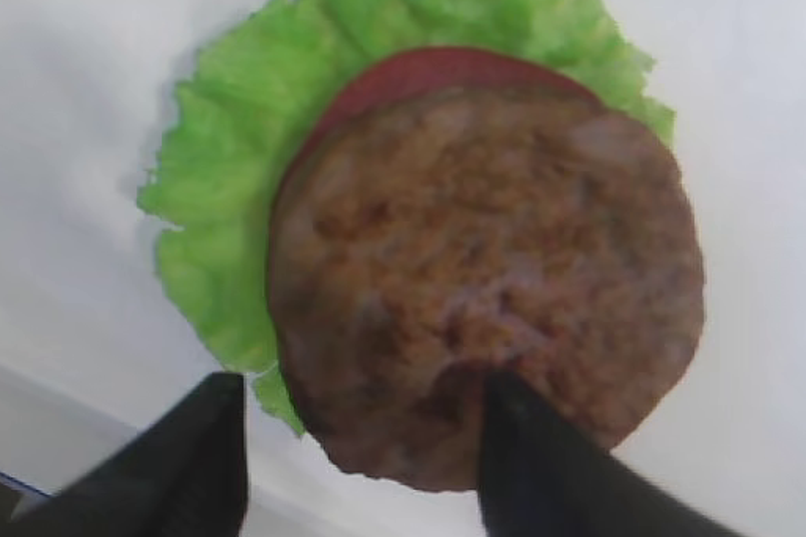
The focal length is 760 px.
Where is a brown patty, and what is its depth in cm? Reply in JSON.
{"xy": [468, 233], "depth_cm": 15.1}
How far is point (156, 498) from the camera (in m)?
0.079
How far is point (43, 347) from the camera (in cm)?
21.6
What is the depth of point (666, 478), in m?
0.205
